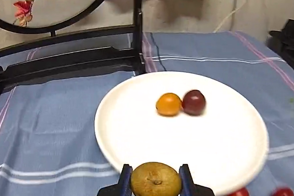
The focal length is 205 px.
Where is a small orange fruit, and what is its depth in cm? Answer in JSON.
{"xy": [168, 104], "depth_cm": 31.4}
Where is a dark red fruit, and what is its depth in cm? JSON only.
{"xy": [194, 102], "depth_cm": 31.6}
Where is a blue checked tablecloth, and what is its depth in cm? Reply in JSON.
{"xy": [25, 135], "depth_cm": 28.6}
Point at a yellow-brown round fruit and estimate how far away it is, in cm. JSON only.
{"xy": [155, 182], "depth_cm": 10.2}
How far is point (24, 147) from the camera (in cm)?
26.9
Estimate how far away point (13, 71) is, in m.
0.354
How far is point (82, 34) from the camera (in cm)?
35.3
